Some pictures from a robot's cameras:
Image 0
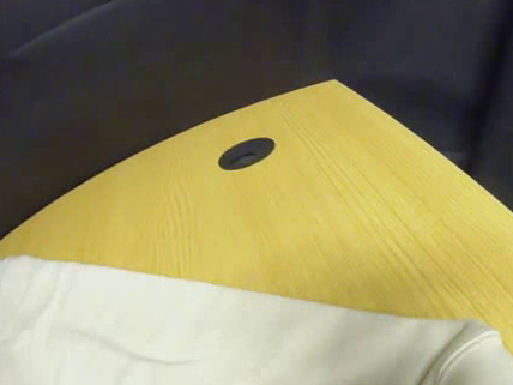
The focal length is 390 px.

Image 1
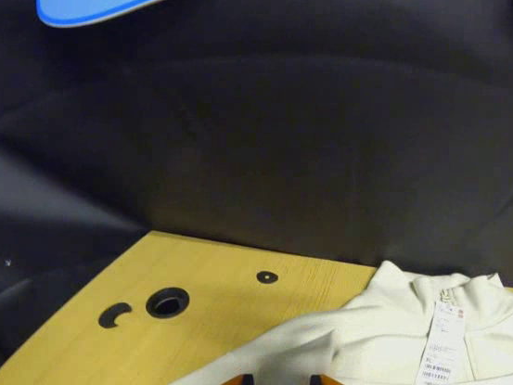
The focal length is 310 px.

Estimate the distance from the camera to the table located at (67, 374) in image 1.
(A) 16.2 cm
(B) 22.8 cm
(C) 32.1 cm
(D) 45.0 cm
B
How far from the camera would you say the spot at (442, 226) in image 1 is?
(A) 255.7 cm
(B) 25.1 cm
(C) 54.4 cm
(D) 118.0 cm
B
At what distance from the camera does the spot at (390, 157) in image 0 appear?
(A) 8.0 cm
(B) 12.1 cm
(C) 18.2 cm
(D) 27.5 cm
D
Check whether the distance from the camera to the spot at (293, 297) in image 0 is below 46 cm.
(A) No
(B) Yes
B
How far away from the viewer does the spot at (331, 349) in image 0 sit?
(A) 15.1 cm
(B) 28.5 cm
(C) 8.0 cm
A
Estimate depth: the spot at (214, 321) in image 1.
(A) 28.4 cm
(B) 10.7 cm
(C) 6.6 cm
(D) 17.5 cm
A
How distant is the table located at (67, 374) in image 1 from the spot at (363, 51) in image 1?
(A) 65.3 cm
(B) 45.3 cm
B
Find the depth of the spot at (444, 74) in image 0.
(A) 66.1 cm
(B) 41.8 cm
B
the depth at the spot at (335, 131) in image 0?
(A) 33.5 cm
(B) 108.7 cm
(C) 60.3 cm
A
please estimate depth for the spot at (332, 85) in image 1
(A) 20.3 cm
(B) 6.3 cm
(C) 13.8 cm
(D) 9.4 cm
A
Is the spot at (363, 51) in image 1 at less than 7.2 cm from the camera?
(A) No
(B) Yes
A
